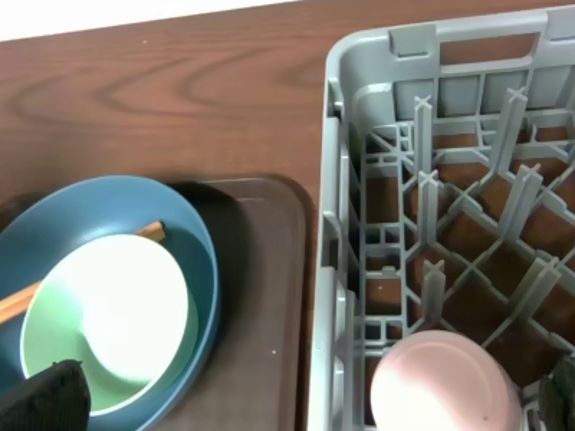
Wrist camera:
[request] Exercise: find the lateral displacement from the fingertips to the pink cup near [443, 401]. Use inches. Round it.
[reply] Right 2 in.
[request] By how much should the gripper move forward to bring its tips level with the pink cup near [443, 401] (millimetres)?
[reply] Roughly 76 mm.
